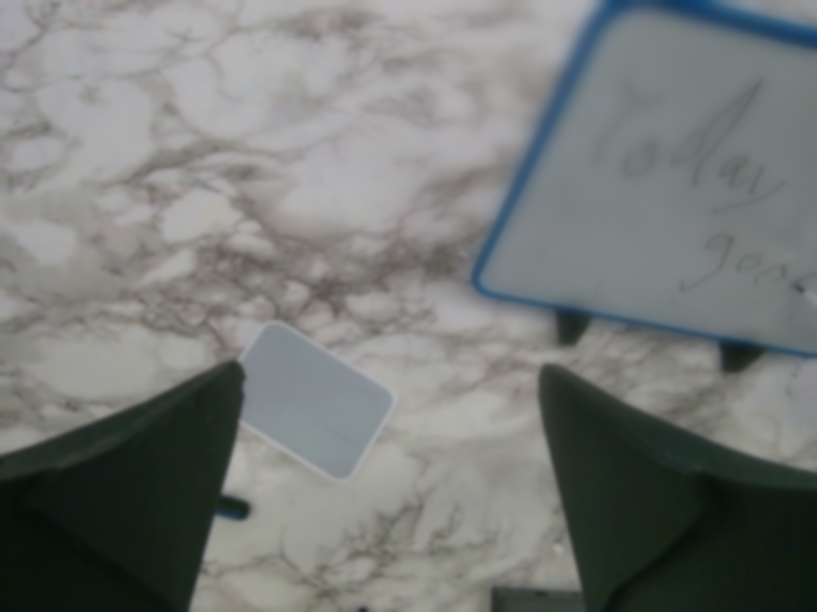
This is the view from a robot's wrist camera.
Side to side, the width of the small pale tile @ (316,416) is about 7 cm.
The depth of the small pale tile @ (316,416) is 32 cm.
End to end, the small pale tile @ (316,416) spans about 10 cm.
